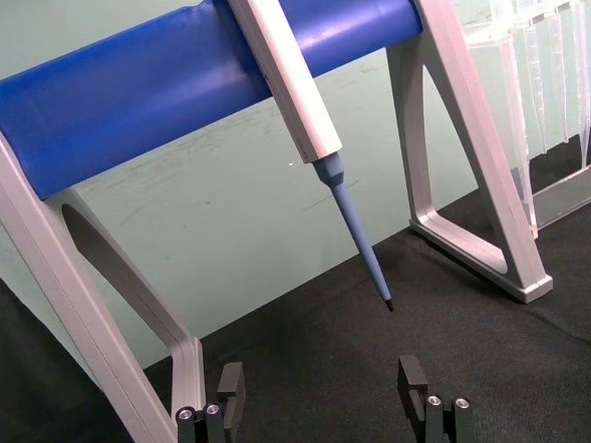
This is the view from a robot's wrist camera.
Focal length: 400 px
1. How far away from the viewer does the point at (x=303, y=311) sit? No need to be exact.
about 38 cm
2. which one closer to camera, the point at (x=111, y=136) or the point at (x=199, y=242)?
the point at (x=111, y=136)
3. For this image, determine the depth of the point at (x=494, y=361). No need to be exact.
about 26 cm
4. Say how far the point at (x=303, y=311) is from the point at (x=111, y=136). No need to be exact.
about 23 cm
